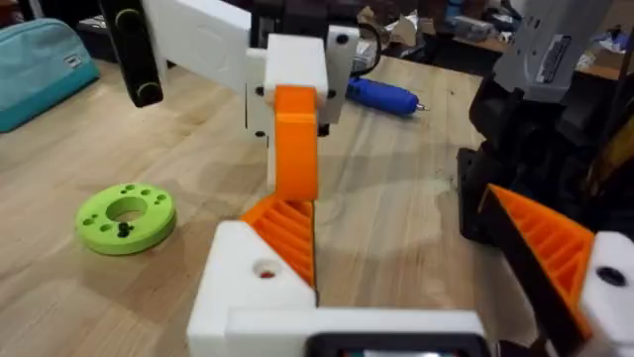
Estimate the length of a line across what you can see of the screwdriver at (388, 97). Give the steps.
True span: about 4.6 cm
Opposite edges: (385, 111), (391, 85)
Apparent span = sqrt((391 - 385)^2 + (111 - 85)^2) = 27 px
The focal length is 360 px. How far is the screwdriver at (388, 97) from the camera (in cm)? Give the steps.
Distance from the camera = focal length * true span / apparent span = 360 * 4.6 / 27 = 61.3 cm
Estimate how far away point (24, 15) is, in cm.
223.4
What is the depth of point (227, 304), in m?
0.098
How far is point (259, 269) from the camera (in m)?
0.113
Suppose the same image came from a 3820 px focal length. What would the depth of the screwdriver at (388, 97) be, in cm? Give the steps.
Distance from the camera = focal length * true span / apparent span = 3820 * 4.6 / 27 = 650.8 cm
